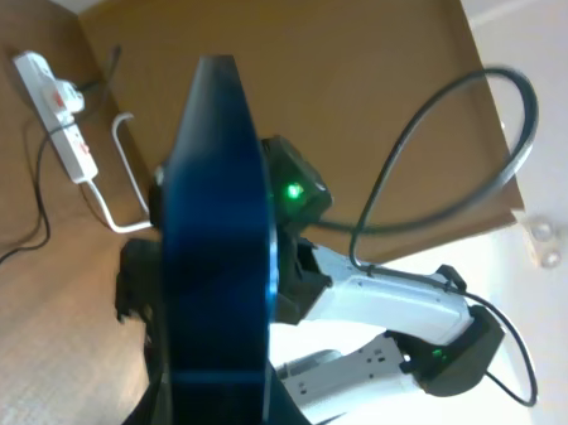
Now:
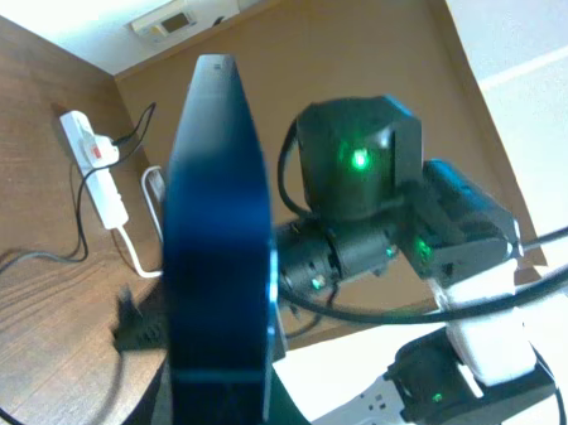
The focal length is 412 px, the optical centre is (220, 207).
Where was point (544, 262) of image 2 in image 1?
[521, 205]
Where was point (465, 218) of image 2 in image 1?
moved
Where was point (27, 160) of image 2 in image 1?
out of view
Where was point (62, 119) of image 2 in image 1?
[16, 61]
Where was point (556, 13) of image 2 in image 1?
out of view
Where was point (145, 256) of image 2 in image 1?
[119, 211]
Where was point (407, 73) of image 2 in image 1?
[394, 11]
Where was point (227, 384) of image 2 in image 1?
on the gripper
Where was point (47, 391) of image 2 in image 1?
[12, 360]
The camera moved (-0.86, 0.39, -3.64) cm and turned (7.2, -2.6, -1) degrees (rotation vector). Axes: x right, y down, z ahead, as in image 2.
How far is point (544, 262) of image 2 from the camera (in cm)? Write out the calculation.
Same point in image 1: (521, 205)
Lens distortion: small
With the camera's turn undone = (521, 205) rotated by (-7.2, 2.6, 1) degrees = (553, 264)
Disparity in x = 553 - 544 = 9 px, too small to triangulate
Depth ≈ 94.6 cm
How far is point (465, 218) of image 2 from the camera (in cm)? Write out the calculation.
Same point in image 1: it moved, so can't triangulate
Depth ≈ 25.9 cm
